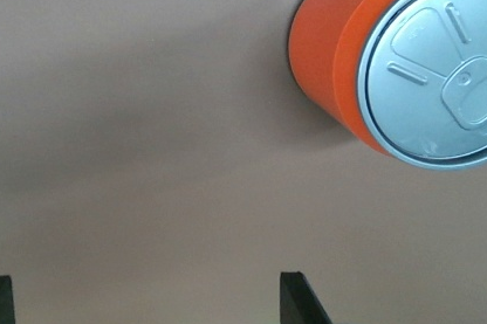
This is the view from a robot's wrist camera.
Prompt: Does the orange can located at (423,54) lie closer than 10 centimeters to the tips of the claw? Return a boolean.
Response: false

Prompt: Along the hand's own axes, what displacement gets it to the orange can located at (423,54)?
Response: right by 20.9 centimeters, up by 8.5 centimeters and forward by 20.4 centimeters

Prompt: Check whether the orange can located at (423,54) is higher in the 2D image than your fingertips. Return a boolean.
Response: true

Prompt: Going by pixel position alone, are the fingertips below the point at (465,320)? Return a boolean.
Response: false

